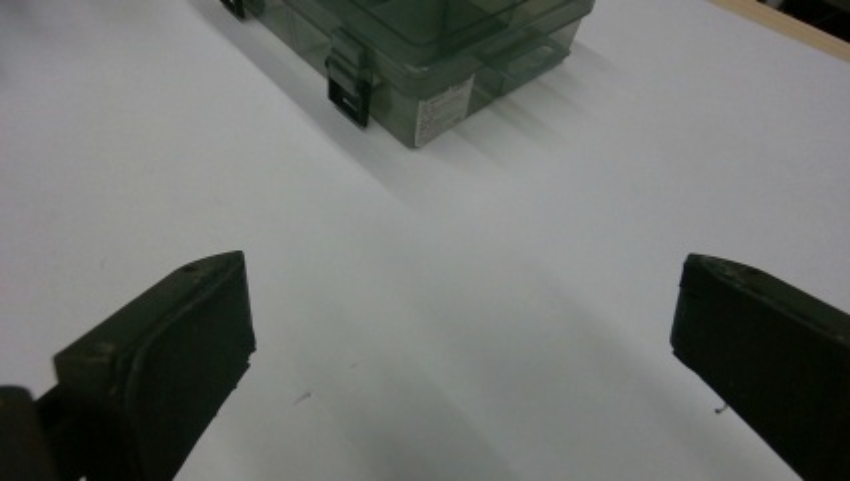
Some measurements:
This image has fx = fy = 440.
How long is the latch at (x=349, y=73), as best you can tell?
approx. 41 mm
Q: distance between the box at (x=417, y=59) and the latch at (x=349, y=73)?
approx. 35 mm
